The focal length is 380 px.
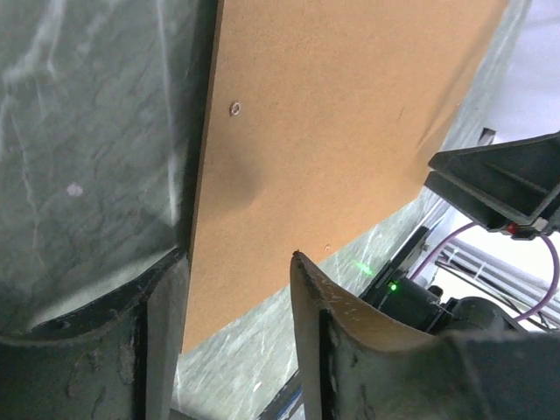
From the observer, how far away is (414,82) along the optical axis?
25.2 cm

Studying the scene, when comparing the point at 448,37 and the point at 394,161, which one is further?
the point at 394,161

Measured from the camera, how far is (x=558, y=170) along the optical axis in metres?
0.28

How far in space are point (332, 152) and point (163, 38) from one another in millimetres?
125

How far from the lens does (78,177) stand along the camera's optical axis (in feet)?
0.34

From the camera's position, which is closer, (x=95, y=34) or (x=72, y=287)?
(x=95, y=34)

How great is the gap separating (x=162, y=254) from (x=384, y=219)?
0.853 feet

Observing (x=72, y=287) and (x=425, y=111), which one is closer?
(x=72, y=287)

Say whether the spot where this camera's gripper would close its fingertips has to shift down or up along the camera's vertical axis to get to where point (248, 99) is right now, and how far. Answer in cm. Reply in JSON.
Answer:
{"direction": "up", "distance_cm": 5.9}

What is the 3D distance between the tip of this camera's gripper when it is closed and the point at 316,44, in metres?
0.09

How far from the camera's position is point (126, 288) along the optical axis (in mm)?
98

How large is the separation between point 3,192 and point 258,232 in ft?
0.39

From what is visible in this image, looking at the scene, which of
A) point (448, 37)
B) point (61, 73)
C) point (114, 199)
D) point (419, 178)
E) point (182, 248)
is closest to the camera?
point (61, 73)

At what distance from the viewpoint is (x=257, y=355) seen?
0.29m

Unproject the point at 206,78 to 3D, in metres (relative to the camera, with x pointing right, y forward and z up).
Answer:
(-0.025, 0.124, 0.044)

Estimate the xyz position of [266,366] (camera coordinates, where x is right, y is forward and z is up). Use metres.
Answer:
(-0.012, 0.319, -0.133)

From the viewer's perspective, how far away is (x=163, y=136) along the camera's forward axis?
121mm

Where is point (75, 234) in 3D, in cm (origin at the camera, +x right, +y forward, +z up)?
(-6.4, 11.3, -0.8)

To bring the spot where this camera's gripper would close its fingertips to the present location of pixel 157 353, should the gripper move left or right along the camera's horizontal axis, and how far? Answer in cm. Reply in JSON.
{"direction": "left", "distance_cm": 2.0}

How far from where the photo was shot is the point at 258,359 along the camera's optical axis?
0.970ft

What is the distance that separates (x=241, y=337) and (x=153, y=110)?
0.18 m

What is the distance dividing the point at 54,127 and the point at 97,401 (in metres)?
0.07

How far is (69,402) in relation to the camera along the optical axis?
0.06m

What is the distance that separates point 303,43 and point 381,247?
29.9 centimetres

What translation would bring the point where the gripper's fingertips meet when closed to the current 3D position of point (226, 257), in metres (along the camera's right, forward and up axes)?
(-0.010, 0.032, -0.004)

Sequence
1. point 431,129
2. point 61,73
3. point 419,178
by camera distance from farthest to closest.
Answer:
point 419,178 > point 431,129 > point 61,73

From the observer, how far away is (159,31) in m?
0.10
